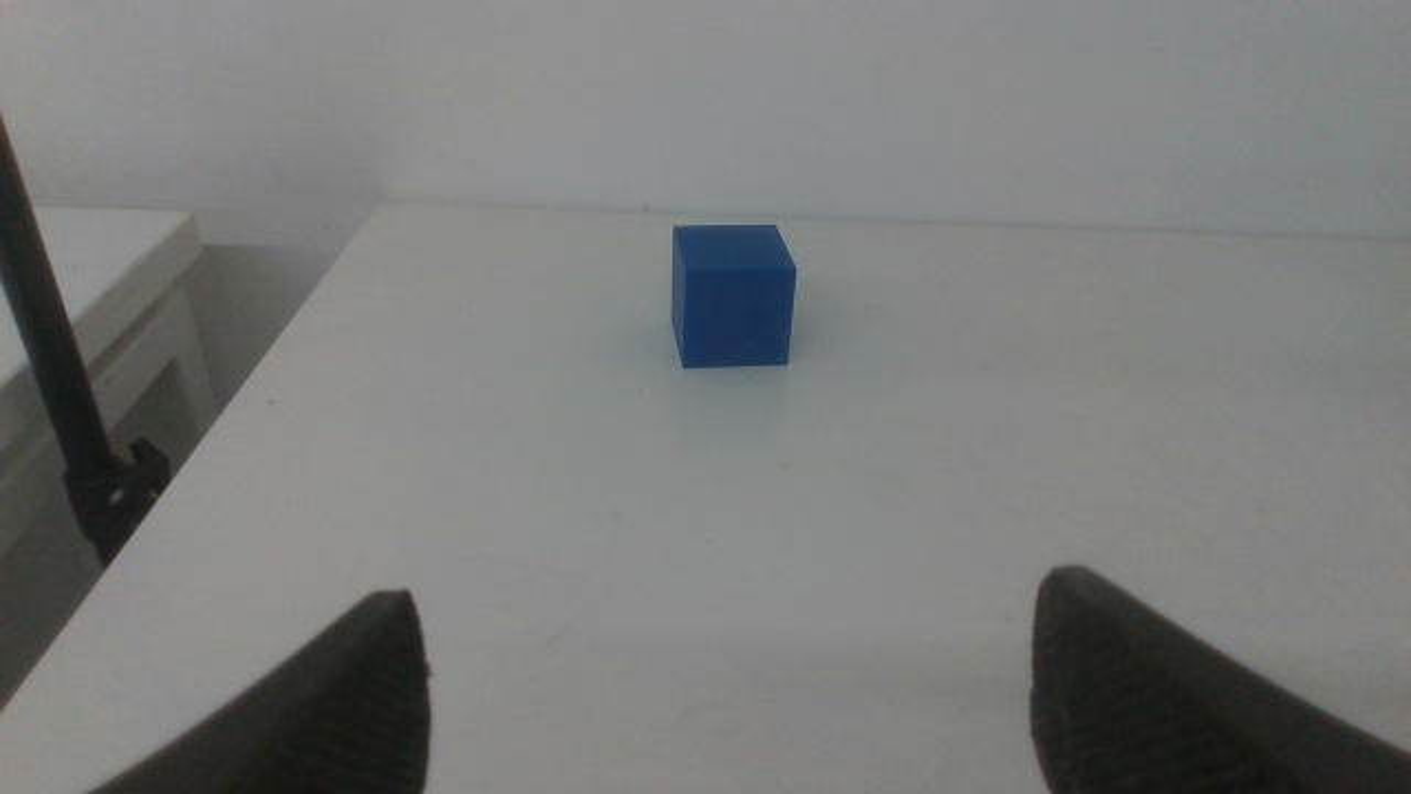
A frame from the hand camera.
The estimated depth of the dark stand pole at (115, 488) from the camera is 0.47 meters.
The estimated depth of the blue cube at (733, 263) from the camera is 0.45 meters.
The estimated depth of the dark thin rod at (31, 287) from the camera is 0.42 meters.
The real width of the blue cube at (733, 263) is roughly 0.05 meters.
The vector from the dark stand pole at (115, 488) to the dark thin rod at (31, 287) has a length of 0.10 meters.
